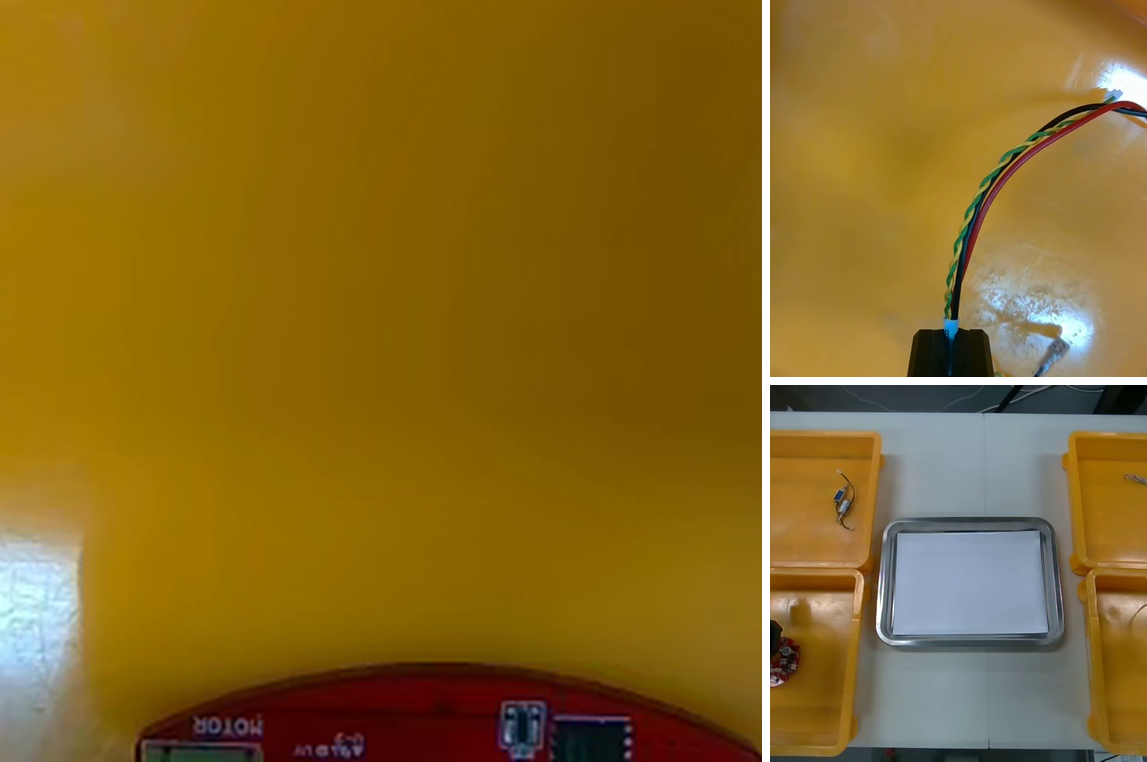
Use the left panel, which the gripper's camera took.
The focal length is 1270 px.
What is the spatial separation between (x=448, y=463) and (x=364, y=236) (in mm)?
21

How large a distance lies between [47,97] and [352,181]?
0.077ft

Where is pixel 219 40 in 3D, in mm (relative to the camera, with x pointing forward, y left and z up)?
(88, 11, 24)

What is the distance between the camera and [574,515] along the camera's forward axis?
0.354 feet

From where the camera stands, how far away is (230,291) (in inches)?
3.82

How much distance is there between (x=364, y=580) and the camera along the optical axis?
11.0 cm

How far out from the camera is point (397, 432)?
103 mm

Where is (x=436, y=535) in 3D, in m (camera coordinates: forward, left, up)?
(0.108, -0.004, -0.012)

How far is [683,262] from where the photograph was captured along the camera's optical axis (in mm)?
99

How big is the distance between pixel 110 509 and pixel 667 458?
0.045m

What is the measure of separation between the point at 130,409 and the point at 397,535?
0.024 meters

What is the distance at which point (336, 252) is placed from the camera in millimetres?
96

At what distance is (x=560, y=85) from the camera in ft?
0.300

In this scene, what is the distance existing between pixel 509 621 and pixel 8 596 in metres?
0.043

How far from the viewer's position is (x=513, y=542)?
0.109m

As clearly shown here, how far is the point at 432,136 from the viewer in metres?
0.093

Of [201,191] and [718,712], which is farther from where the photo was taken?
[718,712]

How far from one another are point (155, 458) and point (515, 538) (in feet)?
0.099

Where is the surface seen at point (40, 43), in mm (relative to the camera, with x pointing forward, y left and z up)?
(87, 24, 24)

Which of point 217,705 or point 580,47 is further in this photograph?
point 217,705
